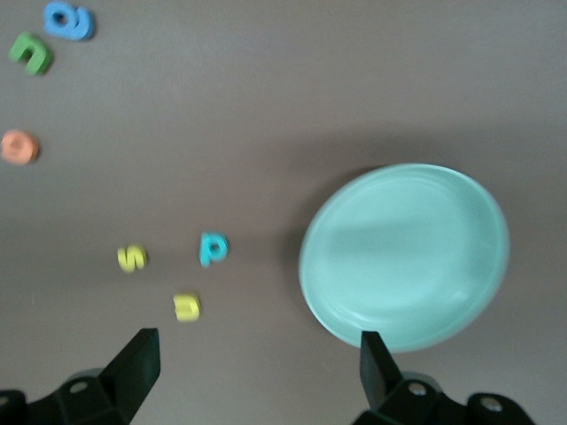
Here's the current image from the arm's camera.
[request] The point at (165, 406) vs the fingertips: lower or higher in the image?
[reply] The point at (165, 406) is lower in the image.
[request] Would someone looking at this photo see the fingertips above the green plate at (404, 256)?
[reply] No.
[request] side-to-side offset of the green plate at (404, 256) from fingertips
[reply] To be in line with the green plate, the fingertips should slide 13.3 centimetres to the right.
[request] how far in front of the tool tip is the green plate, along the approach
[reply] The axial distance from the jaws to the green plate is 18.3 centimetres.
